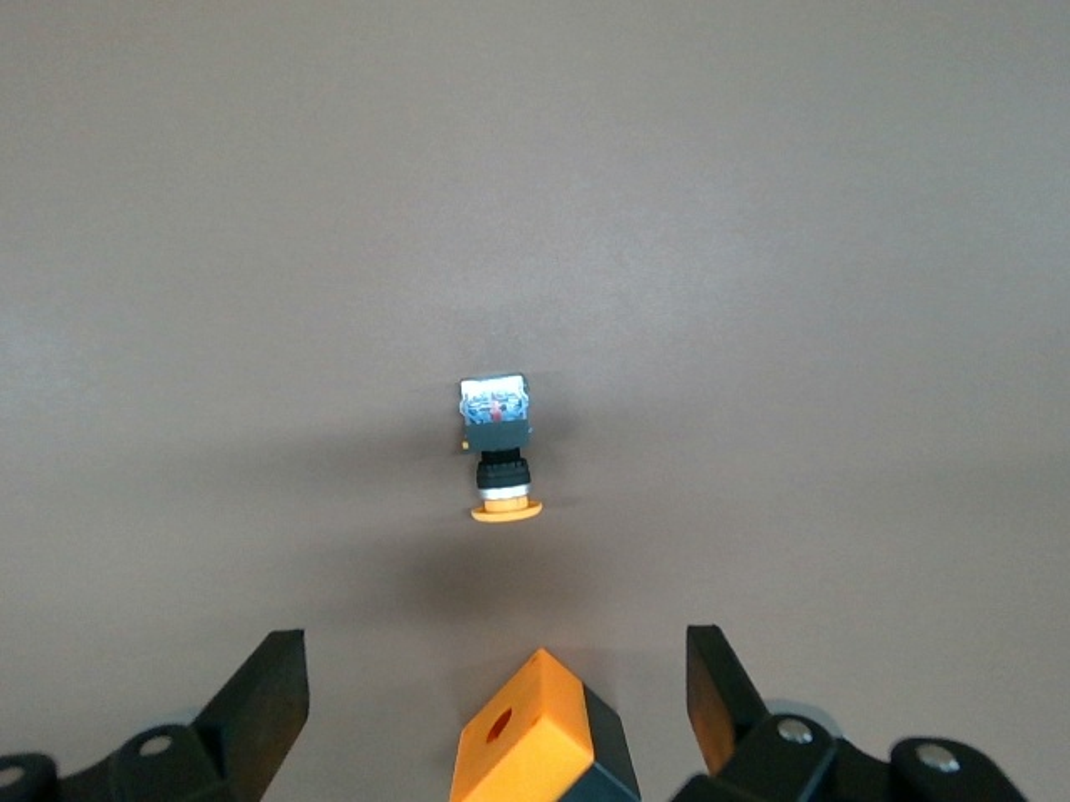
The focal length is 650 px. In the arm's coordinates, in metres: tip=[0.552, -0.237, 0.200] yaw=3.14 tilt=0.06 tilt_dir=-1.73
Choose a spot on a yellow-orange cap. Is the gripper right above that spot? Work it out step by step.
Yellow-orange cap: at (505, 510)
Going straight down, the gripper lands at: (512, 495)
Offset right in the image ~ -0.004 m
Offset up in the image ~ -0.009 m
Image right, in the arm's axes = (cos(yaw), sin(yaw)) = (cos(3.14), sin(3.14)) = (-1.000, 0.002)
Image up, in the arm's axes = (-sin(yaw), cos(yaw)) = (-0.002, -1.000)
Move = offset right * image right + offset up * image up = -0.004 * (-1.000, 0.002) + (-0.009) * (-0.002, -1.000) = (0.004, 0.009) m
New position = tip + move = (0.552, -0.237) + (0.004, 0.009) = (0.556, -0.228) m
Length of the move = sqrt(0.004**2 + 0.009**2) = 0.010 m
Lined up (within 0.02 m)? 0.010 < 0.02, so yes
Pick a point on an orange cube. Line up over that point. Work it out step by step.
Orange cube: at (535, 736)
Going straight down, the gripper lands at: (512, 495)
Offset right in the image ~ 0.009 m
Offset up in the image ~ -0.107 m
Image right, in the arm's axes = (cos(yaw), sin(yaw)) = (cos(3.14), sin(3.14)) = (-1.000, 0.002)
Image up, in the arm's axes = (-sin(yaw), cos(yaw)) = (-0.002, -1.000)
Move = offset right * image right + offset up * image up = 0.009 * (-1.000, 0.002) + (-0.107) * (-0.002, -1.000) = (-0.009, 0.107) m
New position = tip + move = (0.552, -0.237) + (-0.009, 0.107) = (0.543, -0.130) m
Length of the move = sqrt((-0.009)**2 + 0.107**2) = 0.107 m
Lined up already (within 0.02 m)? 0.107 >= 0.02, so no
